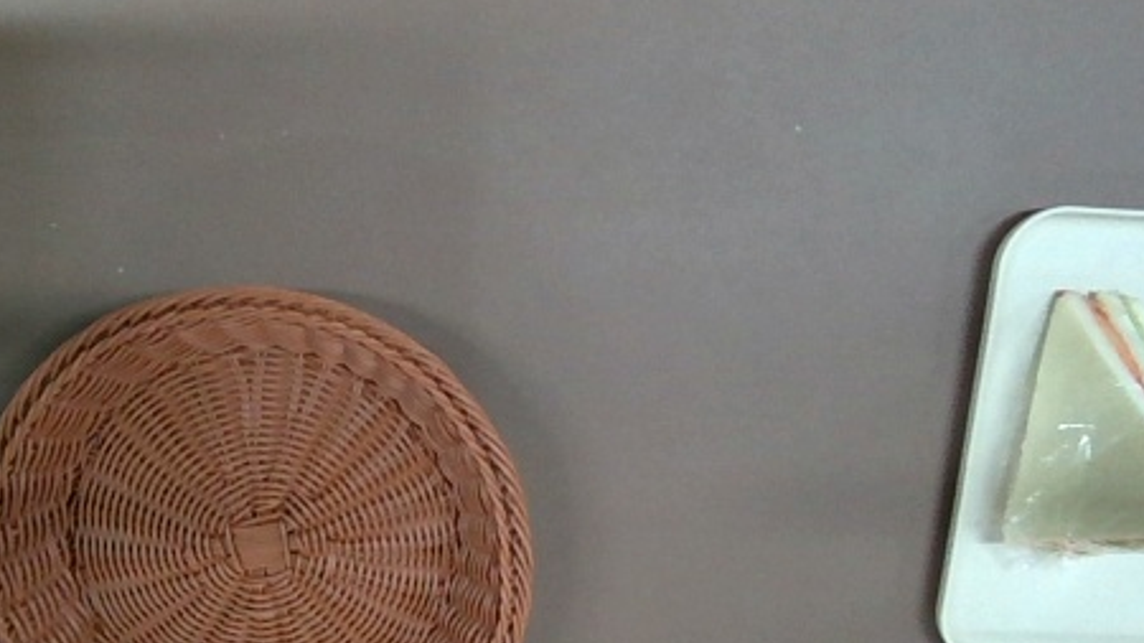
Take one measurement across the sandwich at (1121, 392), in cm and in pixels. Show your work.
True span: about 13.8 cm
Edges: (1121, 296), (1121, 547)
Span in the image = 547 - 296 = 251 px
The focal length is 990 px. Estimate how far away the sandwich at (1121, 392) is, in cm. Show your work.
Depth = focal length * true span / span in the image = 990 * 13.8 / 251 = 54.4 cm
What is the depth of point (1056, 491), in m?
0.557
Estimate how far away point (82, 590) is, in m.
0.555
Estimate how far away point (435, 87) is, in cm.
52.2
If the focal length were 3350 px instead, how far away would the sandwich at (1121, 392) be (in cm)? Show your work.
Depth = focal length * true span / span in the image = 3350 * 13.8 / 251 = 184.2 cm
